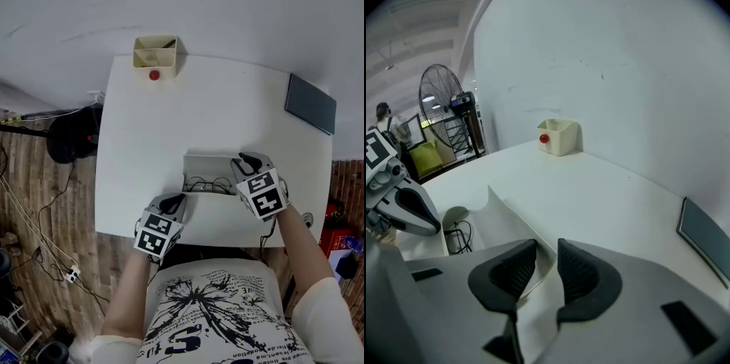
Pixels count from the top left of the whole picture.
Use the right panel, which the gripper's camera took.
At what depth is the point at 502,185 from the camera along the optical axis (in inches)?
10.36

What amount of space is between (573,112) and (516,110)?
44.1 centimetres

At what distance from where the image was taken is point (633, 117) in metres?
0.237

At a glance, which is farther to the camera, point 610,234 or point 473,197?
point 473,197

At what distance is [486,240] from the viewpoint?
0.155m

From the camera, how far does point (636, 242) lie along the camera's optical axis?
0.138 m

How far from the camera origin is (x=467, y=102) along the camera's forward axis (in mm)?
628

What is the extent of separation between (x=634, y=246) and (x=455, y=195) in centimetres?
39.7

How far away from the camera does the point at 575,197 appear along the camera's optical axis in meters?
0.227

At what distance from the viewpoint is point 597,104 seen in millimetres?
292

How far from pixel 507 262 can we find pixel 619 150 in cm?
38.6

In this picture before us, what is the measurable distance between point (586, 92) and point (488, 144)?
4.952 ft

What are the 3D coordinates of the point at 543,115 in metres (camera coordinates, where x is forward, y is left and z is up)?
(0.480, 0.021, 0.318)

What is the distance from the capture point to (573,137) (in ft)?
1.258

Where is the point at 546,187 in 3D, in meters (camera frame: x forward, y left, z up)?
(0.253, 0.002, -0.013)

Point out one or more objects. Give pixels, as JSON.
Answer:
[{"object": "person", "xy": [385, 120]}, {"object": "standing fan", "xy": [442, 95]}, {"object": "raised lid", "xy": [512, 215]}]

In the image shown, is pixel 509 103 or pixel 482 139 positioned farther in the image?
pixel 482 139

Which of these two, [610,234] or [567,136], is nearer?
[610,234]
